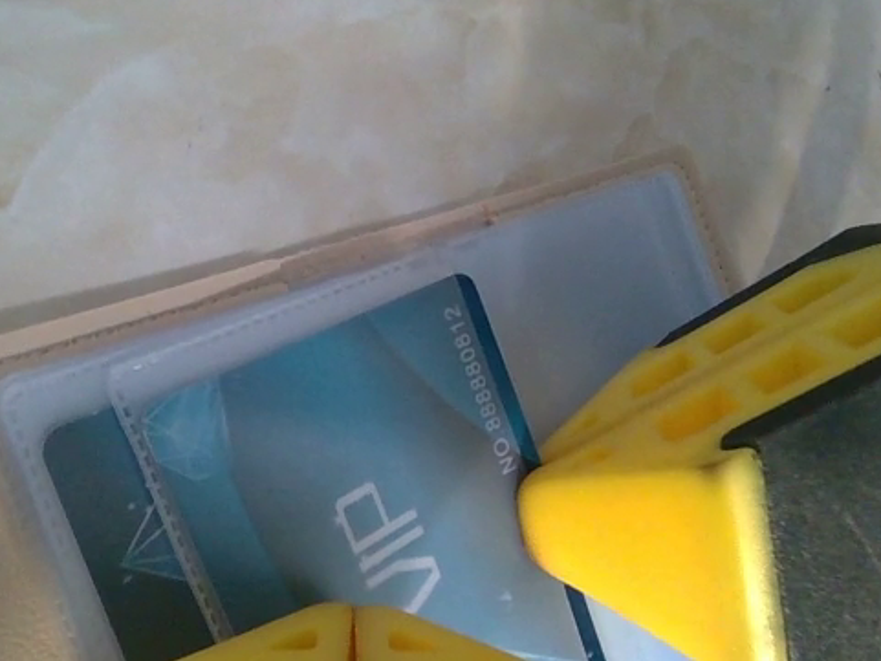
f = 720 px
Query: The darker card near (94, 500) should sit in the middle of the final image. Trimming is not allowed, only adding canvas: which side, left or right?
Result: left
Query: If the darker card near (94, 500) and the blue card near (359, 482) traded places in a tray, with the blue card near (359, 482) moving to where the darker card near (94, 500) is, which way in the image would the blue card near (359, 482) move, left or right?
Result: left
